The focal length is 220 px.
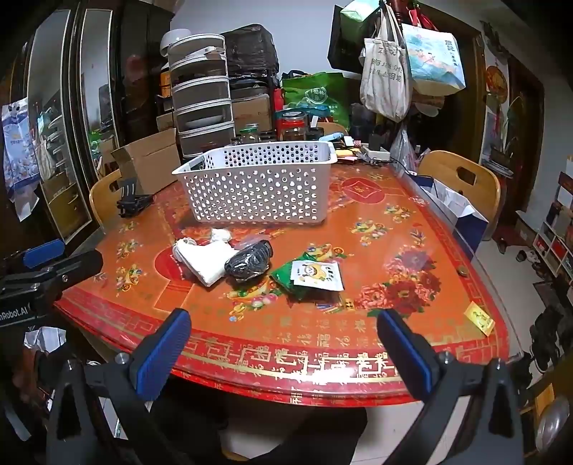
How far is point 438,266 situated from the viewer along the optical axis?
0.945ft

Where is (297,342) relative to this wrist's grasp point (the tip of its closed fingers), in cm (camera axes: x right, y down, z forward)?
(1.3, 6.9, 9.4)

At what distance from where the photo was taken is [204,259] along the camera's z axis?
292 millimetres

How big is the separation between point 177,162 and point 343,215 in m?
0.631

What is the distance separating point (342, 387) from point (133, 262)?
1.327 feet

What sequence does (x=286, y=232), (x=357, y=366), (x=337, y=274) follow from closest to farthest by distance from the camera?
1. (x=357, y=366)
2. (x=337, y=274)
3. (x=286, y=232)

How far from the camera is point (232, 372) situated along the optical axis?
0.643ft

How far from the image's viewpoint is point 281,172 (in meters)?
0.332

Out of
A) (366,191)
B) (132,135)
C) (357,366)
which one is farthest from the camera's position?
(132,135)

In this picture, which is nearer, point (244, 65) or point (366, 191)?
point (366, 191)

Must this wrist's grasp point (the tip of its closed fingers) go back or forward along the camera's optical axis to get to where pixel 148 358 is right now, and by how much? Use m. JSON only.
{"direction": "back", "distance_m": 0.065}

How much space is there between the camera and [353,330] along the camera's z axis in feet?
0.744

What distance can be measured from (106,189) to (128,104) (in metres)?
0.588

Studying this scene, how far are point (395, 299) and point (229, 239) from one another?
0.898ft

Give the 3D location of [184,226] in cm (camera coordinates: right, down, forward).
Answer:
(-21.6, -4.0, 44.1)

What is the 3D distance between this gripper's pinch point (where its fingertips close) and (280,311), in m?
0.137

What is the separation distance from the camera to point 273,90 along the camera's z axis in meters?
1.025

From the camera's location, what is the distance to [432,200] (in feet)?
1.554

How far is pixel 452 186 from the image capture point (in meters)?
0.606

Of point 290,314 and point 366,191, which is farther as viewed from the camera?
point 366,191

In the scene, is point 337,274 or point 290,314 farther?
point 337,274

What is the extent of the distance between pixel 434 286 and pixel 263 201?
1.007 feet

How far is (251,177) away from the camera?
34.3cm

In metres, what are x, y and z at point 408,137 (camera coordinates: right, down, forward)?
(0.584, -0.508, 0.825)

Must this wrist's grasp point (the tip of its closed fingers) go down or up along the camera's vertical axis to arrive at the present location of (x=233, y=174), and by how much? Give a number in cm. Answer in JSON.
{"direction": "up", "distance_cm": 15.4}

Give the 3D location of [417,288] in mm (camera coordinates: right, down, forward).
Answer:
(186, 61, 261)

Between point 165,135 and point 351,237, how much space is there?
26.92 inches
